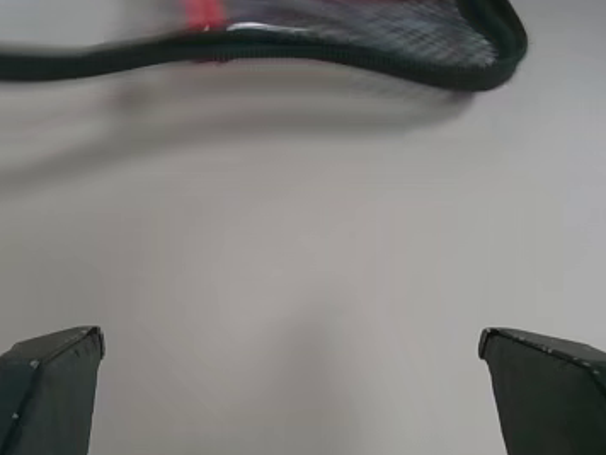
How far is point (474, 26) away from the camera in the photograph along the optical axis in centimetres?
24.7

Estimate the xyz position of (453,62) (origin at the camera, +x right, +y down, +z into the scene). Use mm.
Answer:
(49, -53, 230)

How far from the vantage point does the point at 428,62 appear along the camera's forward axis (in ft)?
0.747

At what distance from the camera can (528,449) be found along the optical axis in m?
0.089

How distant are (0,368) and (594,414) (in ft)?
0.217

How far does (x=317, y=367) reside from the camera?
0.148m

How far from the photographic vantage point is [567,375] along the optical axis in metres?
0.081

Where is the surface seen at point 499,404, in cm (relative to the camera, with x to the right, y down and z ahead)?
(2.9, 2.6, 10.0)

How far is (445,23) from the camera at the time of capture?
245 millimetres

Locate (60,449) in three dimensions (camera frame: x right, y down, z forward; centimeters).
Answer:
(-2.8, 2.6, 7.4)

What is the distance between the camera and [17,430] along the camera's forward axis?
0.063 m

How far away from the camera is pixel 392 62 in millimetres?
225

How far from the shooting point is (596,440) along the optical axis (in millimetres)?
74
